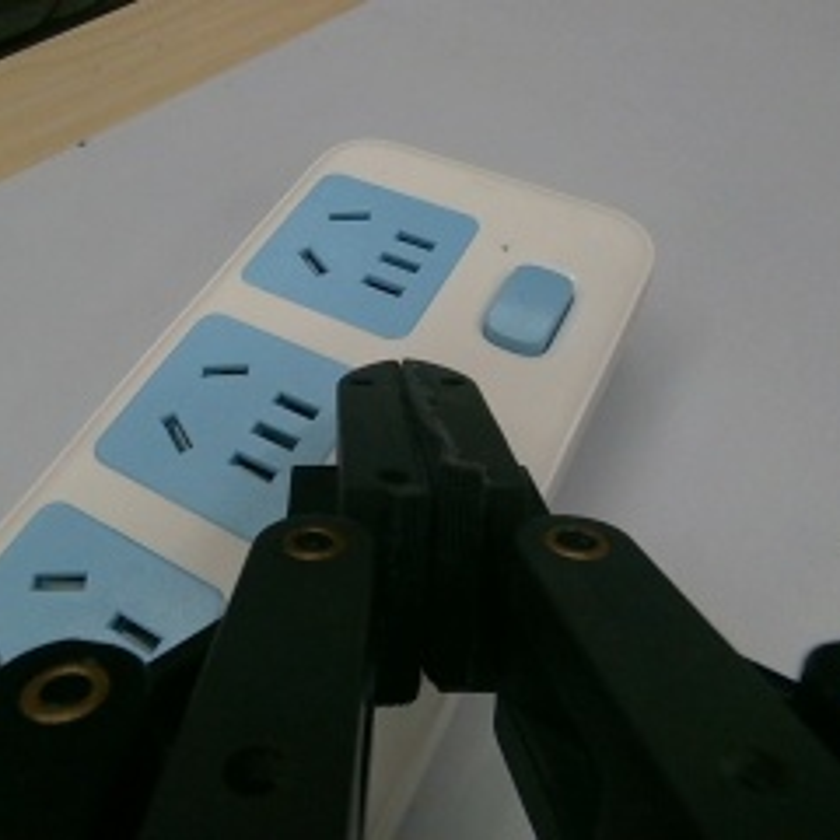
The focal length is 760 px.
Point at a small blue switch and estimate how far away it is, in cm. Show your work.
Position in the image: (533, 295)
Opposite edges: (494, 295), (561, 324)
Span in pixels = sqrt((561 - 494)**2 + (324 - 295)**2) = 73 px
Actual span ~ 1.3 cm
Distance = focal length * actual span / span in pixels = 760 * 1.3 / 73 = 13.5 cm
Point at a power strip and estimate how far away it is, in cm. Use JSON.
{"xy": [414, 257], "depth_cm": 14.1}
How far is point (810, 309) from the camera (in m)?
0.167
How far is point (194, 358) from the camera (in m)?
0.130
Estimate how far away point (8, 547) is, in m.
0.113
